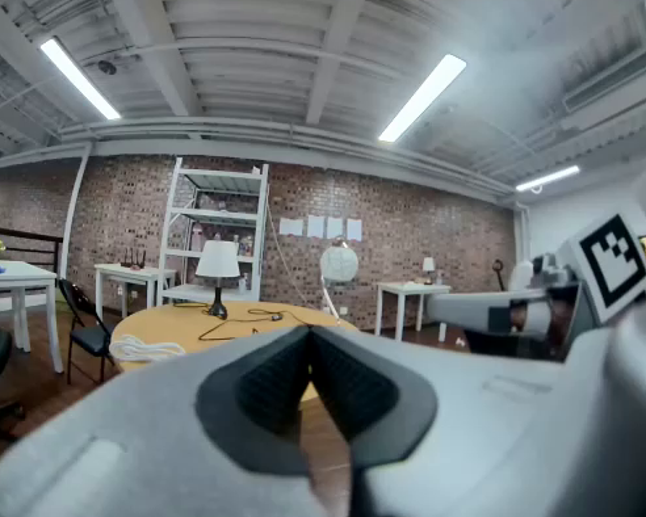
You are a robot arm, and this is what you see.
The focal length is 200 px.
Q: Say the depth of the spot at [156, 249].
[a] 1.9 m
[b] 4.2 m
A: [a]
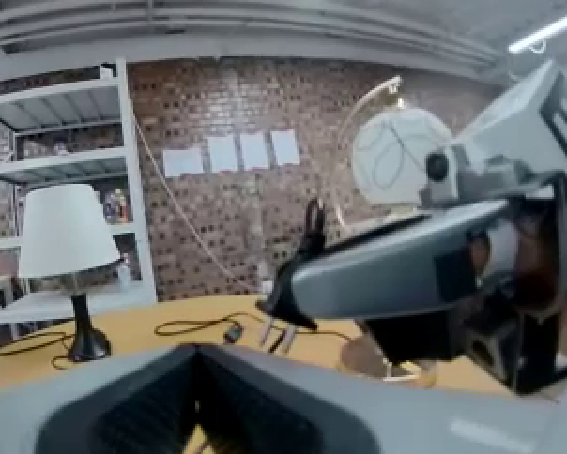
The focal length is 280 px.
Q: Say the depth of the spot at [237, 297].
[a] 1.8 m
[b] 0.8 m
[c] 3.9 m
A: [b]
